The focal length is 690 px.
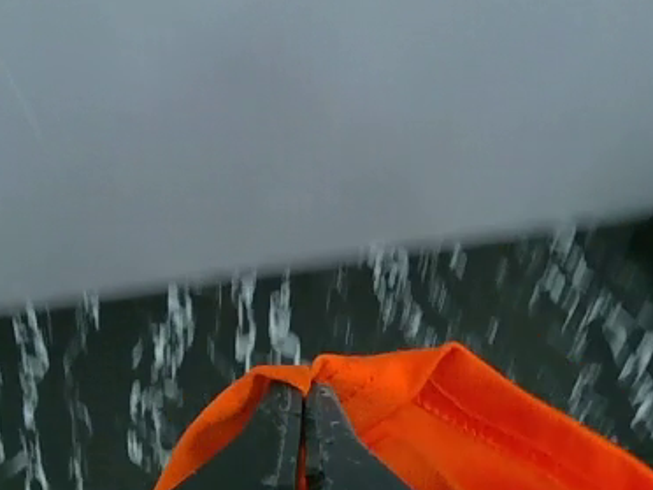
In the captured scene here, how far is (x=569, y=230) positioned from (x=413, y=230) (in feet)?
0.65

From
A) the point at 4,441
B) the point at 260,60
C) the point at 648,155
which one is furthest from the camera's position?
the point at 648,155

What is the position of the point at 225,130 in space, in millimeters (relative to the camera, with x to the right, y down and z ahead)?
(-90, -100, 621)

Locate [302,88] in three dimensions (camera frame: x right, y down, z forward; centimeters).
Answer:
(-2.1, -13.3, 60.5)

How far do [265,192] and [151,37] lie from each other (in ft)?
0.64

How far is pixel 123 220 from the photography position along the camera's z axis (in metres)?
0.67

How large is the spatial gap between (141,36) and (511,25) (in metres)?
0.31

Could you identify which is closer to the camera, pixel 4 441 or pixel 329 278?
pixel 4 441

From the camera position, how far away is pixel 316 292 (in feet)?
2.49

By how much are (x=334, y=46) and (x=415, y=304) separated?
297mm

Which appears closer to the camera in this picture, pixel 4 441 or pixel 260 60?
pixel 260 60

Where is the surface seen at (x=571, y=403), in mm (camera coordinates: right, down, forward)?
(243, 157, 668)

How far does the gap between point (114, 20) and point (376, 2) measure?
20.2 centimetres

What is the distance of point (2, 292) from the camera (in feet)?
2.34

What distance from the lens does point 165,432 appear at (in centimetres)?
63.9

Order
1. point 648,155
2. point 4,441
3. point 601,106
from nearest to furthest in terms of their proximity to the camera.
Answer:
point 4,441 < point 601,106 < point 648,155

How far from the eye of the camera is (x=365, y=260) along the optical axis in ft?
2.59

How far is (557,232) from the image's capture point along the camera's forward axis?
2.706 feet

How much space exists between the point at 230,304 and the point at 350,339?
13.7 centimetres

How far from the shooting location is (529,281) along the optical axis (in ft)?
2.54

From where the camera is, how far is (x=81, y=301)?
2.441 feet

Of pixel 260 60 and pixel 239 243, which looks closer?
pixel 260 60

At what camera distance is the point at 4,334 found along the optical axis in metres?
0.71
